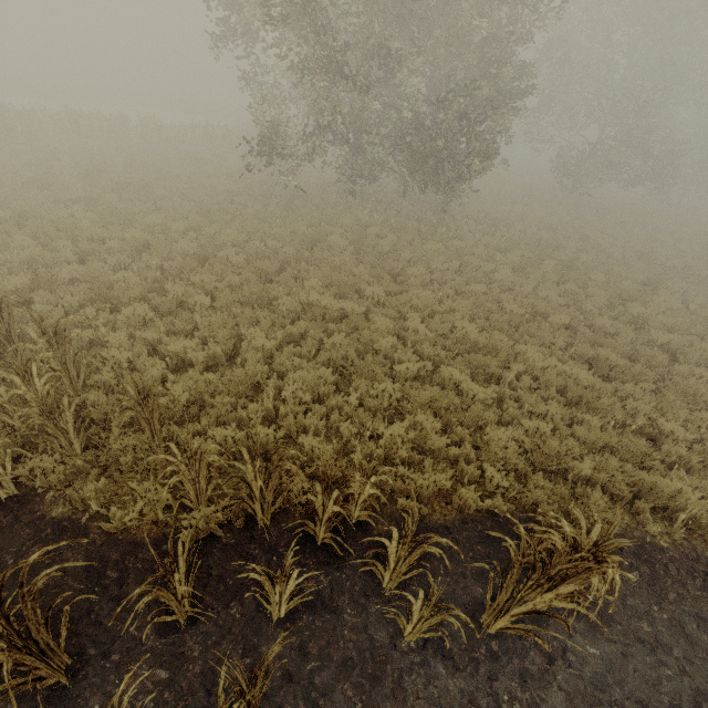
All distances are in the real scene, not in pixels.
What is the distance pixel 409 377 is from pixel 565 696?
16.1 feet

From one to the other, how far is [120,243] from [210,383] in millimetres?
7749

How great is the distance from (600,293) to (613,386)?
20.7 ft

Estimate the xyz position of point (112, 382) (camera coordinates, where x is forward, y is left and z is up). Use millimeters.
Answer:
(5711, 3899, -455)

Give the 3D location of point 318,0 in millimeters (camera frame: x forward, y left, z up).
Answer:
(11727, 1191, 11708)

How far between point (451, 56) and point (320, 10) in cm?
784

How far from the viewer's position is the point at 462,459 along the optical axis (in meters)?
5.66

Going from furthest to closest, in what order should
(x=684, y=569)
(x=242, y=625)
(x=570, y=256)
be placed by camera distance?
(x=570, y=256)
(x=684, y=569)
(x=242, y=625)

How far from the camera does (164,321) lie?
7.83 metres

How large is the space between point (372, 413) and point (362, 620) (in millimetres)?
3275

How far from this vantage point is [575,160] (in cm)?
2705

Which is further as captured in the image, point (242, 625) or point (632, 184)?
point (632, 184)

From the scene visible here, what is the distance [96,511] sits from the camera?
4.58m

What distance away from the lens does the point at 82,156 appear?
1867 centimetres

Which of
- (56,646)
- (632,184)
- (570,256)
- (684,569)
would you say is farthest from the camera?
(632,184)

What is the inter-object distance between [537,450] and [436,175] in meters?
15.5

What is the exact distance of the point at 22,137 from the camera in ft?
69.2

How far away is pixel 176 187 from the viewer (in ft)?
55.2

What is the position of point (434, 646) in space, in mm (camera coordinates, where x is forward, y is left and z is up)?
(3936, -892, -3253)

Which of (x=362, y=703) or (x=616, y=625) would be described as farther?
(x=616, y=625)

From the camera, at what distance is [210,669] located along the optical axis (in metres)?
3.53

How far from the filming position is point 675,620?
449 centimetres
